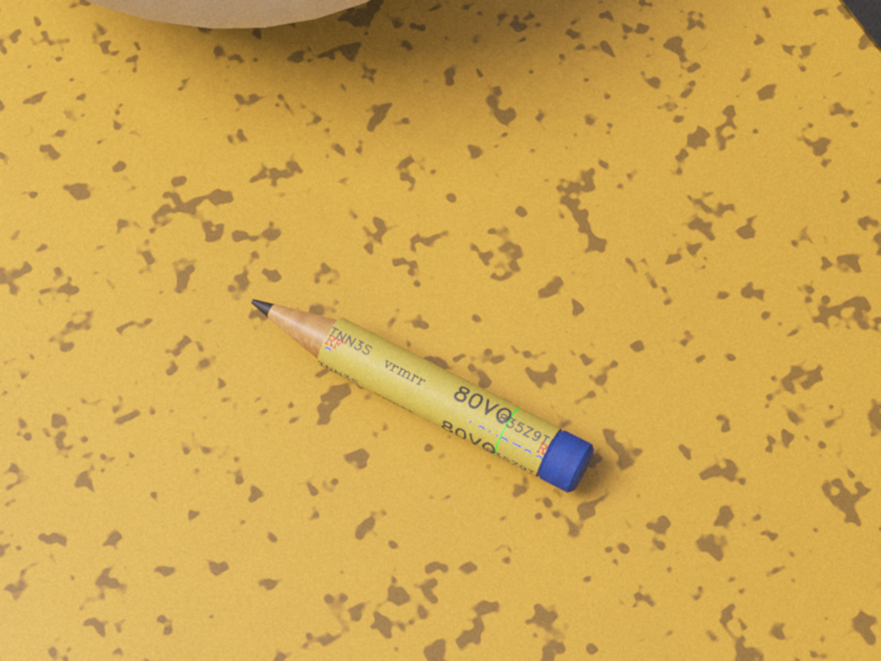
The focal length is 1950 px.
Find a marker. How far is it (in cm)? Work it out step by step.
Position in the image: (438, 396)
Edge pixels: (251, 301), (585, 471)
Apparent size = sqrt((585 - 251)^2 + (471 - 301)^2) = 375 px
True size ≈ 10.1 cm
Distance = focal length * true size / apparent size = 1950 * 10.1 / 375 = 52.5 cm
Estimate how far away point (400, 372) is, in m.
0.51
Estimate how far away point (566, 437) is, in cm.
49.8
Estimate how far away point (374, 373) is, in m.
0.51
